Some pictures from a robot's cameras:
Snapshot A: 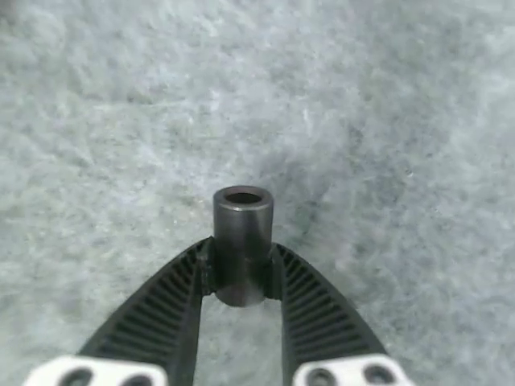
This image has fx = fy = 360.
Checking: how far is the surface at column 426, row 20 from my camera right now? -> Approx. 160 millimetres
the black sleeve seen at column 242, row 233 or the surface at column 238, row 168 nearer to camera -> The black sleeve seen at column 242, row 233
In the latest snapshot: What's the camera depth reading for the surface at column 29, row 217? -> Approx. 140 millimetres
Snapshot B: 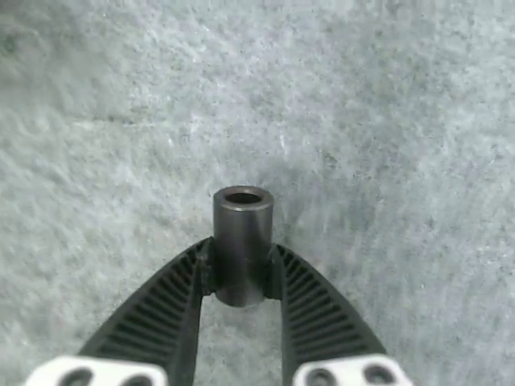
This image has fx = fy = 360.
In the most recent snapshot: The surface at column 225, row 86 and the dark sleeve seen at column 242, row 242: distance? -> Approx. 78 millimetres
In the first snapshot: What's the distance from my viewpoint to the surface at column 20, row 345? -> Approx. 136 millimetres
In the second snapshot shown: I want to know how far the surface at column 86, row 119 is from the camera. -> Approx. 149 millimetres
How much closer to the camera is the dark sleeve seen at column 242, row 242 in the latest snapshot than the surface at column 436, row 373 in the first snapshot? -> 33 millimetres
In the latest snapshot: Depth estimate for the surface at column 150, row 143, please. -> Approx. 150 millimetres
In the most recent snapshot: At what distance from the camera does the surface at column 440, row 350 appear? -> Approx. 154 millimetres
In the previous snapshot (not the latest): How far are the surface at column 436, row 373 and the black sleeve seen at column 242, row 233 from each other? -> Approx. 103 millimetres
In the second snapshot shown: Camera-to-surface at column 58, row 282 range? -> Approx. 138 millimetres
